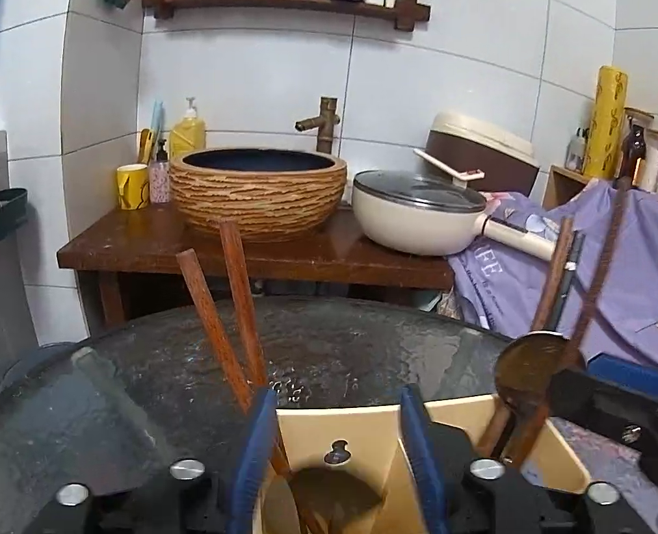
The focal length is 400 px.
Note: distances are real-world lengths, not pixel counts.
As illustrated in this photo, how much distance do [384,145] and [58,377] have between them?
3.227ft

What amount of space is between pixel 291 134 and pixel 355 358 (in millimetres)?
778

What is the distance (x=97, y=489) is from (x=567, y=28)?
152.7 cm

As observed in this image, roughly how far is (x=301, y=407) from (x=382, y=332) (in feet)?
0.594

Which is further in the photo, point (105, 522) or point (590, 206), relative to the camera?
point (590, 206)

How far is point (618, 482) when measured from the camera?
0.931 feet

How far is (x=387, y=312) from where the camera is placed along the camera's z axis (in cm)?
57.9

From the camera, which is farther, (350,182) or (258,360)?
(350,182)

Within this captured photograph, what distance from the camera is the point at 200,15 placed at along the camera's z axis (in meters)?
0.903

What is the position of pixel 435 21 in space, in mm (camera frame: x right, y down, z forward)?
(296, -705, 951)

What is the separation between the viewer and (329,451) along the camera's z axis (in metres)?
0.174

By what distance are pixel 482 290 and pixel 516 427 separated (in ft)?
1.986

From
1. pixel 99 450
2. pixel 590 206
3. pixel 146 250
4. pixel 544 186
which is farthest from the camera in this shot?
pixel 544 186

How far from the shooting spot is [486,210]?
0.821 metres

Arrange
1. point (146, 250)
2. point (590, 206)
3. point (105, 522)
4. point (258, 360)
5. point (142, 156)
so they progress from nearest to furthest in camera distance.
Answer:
point (105, 522) < point (258, 360) < point (146, 250) < point (590, 206) < point (142, 156)

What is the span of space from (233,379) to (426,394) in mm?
325

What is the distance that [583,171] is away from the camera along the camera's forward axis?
40.09 inches

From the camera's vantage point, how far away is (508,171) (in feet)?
2.919

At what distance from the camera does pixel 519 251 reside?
72.2cm

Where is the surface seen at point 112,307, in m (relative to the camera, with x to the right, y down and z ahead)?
(-0.455, 0.079, 0.746)

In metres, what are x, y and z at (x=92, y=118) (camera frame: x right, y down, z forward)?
(-0.537, -0.344, 0.747)

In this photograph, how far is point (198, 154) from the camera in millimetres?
900
